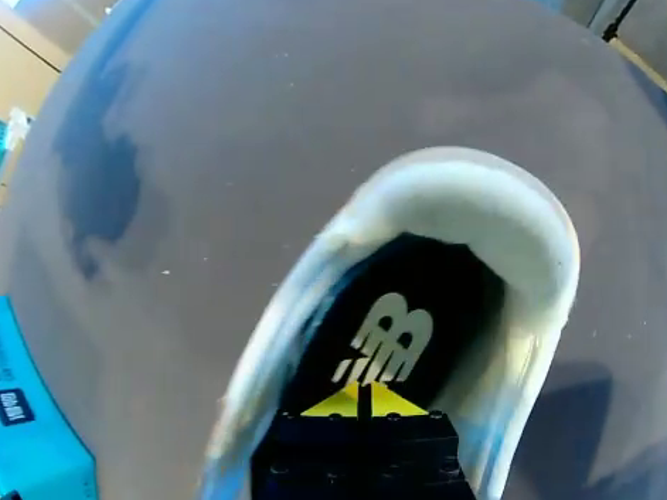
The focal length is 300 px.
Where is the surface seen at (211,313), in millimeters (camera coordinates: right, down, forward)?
(-78, 39, 177)

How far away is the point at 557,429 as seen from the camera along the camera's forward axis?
0.395 ft

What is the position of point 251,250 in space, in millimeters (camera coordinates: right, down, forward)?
(-50, 0, 178)

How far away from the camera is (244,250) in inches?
7.07

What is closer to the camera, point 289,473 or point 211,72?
point 289,473

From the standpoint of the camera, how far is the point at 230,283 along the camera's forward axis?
0.583ft

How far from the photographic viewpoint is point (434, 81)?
0.18m

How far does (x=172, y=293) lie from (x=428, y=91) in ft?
0.73

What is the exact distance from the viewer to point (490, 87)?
0.551ft

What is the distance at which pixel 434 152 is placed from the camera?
6.56 inches

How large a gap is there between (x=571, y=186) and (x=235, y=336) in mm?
234

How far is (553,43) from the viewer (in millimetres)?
165

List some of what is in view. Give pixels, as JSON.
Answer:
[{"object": "shoe", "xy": [517, 228]}, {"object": "dark insole", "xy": [397, 326]}]

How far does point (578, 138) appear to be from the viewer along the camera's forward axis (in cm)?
14.9

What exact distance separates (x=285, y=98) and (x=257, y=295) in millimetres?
138

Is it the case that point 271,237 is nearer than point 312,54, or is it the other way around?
point 271,237

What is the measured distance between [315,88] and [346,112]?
1.35 inches

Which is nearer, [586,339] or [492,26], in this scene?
[586,339]
